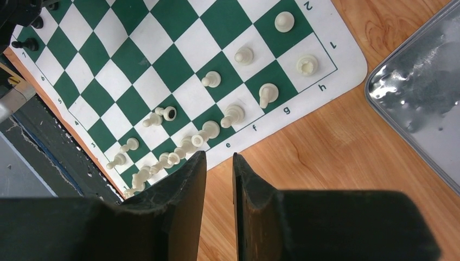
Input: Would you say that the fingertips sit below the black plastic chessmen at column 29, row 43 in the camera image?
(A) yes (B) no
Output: (A)
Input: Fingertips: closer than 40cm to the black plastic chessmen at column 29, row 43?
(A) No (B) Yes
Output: (B)
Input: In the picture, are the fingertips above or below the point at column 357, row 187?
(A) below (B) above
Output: (B)
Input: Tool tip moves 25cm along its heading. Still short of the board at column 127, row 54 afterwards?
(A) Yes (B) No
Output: (B)
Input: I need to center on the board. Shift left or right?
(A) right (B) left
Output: (B)
